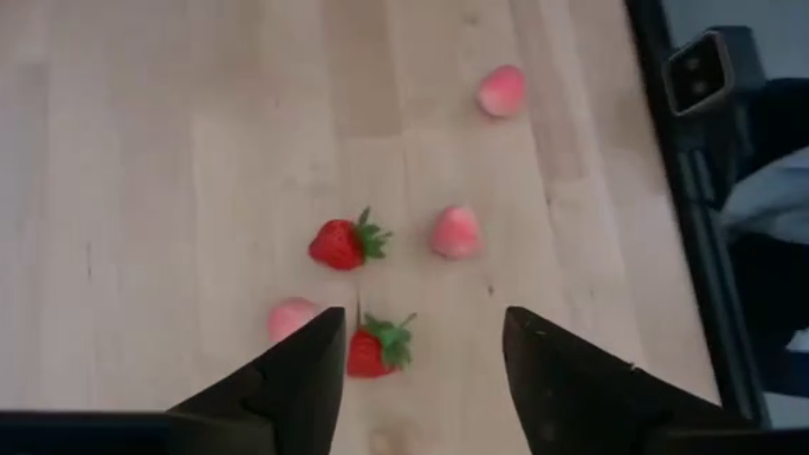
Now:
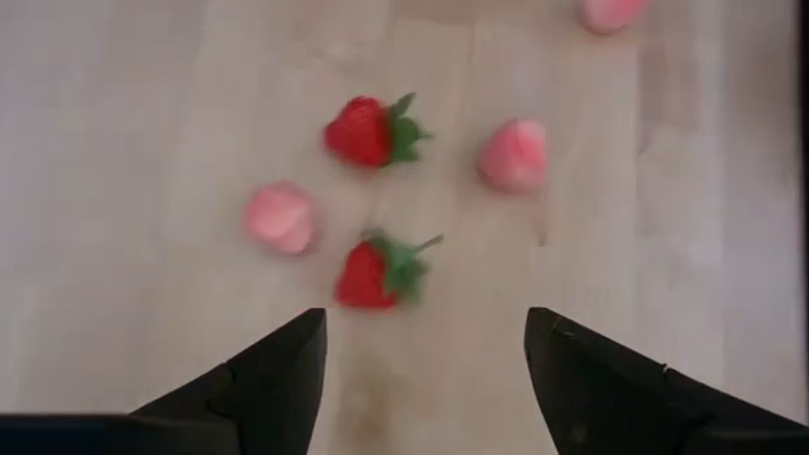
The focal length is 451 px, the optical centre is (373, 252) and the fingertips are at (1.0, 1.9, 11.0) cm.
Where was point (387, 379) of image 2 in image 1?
[400, 426]
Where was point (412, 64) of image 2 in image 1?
[363, 174]
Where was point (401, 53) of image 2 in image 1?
[352, 168]
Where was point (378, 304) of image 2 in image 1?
[381, 372]
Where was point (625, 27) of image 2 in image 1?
[517, 110]
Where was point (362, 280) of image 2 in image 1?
[365, 357]
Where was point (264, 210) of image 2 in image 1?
[281, 321]
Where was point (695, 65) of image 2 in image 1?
[574, 127]
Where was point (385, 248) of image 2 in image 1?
[376, 330]
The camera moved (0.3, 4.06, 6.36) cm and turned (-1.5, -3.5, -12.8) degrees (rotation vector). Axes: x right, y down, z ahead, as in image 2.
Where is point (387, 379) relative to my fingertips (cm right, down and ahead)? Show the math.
Same point in image 1: (400, 426)
Lens distortion: small
Without the rotation = (400, 426) rotated by (1.5, 3.5, 12.8) degrees = (389, 418)
Shift in y = 418 - 379 = 39 px
Pixels from centre = 418 - 252 = 166 px
Depth = (focal length * move down - pixels from centre * move ahead) / shift = (451 * 4.06 - 166 * 6.36) / 39 = (1831.06 - 1055.76) / 39 = 775.3 / 39 = 19.9 cm
Right of the camera = (x - centre x) * depth / focal length = (387 - 373) * 19.9 / 451 = 0.6 cm
Down from the camera = (y - centre y) * depth / focal length = (379 - 252) * 19.9 / 451 = 5.6 cm
Offset = (right, down, depth) - fingertips = (0.6, 5.6, 19.9) - (1.0, 1.9, 11.0) = (-0.4, 3.7, 8.9) cm
Between the fingers? no
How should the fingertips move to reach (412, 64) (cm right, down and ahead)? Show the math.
Same point in image 1: (363, 174)
Lens distortion: small
Without the rotation = (363, 174) rotated by (1.5, 3.5, 12.8) degrees = (409, 165)
Shift in y = 165 - 64 = 101 px
Pixels from centre = 165 - 252 = -87 px
Depth = (focal length * move down - pixels from centre * move ahead) / shift = (451 * 4.06 - (-87) * 6.36) / 101 = (1831.06 - (-553.32)) / 101 = 2384.38 / 101 = 23.6 cm
Right of the camera = (x - centre x) * depth / focal length = (412 - 373) * 23.6 / 451 = 2.0 cm
Down from the camera = (y - centre y) * depth / focal length = (64 - 252) * 23.6 / 451 = -9.8 cm
Offset = (right, down, depth) - fingertips = (2.0, -9.8, 23.6) - (1.0, 1.9, 11.0) = (1.0, -11.7, 12.6) cm
Between the fingers? no
